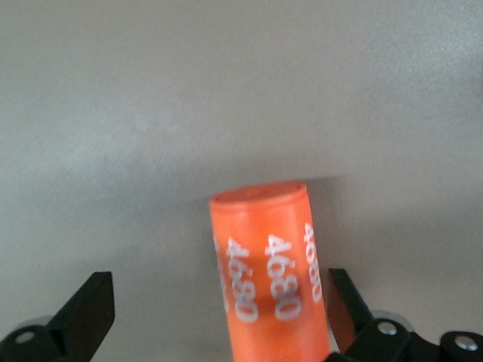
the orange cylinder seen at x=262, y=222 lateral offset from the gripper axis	right 1.7 cm
